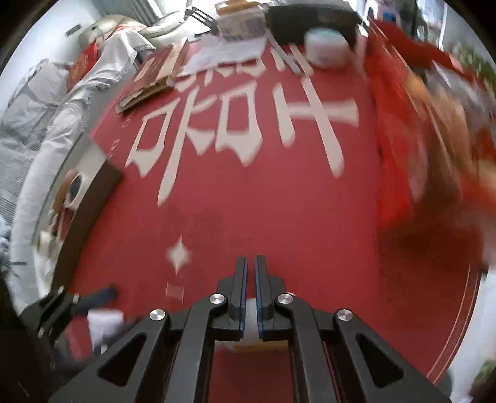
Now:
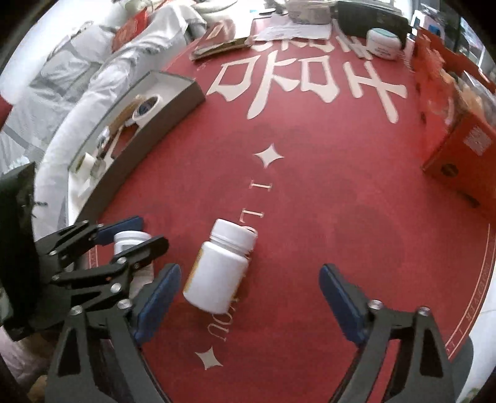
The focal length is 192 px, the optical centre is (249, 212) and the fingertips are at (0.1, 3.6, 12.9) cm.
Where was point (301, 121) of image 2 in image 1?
[212, 200]
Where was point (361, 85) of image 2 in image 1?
[295, 119]
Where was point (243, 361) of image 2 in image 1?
out of view
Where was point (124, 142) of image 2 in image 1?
[66, 225]
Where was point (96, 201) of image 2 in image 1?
[59, 282]
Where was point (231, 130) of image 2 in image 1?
[143, 220]
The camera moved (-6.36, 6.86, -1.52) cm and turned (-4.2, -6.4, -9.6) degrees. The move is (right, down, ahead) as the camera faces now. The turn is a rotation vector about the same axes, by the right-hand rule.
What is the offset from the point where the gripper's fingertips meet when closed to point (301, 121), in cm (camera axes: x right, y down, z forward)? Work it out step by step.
Match in image 1: (212, 200)
Lens distortion: too large to triangulate
Estimated depth ≈ 17.6 cm
Right of the camera ≈ 5.3 cm
Down from the camera ≈ -9.3 cm
From the fingertips = (right, down, depth) - fingertips = (5.3, -9.3, 17.6) - (0.1, 3.6, 12.9) = (5.2, -12.9, 4.7) cm
Would closing now pinch that exact spot? no
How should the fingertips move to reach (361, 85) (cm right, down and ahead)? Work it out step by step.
Match in image 1: (295, 119)
Lens distortion: too large to triangulate
Estimated depth ≈ 17.4 cm
Right of the camera ≈ 14.4 cm
Down from the camera ≈ -16.4 cm
From the fingertips = (right, down, depth) - fingertips = (14.4, -16.4, 17.4) - (0.1, 3.6, 12.9) = (14.3, -20.0, 4.5) cm
Would closing now pinch that exact spot? no
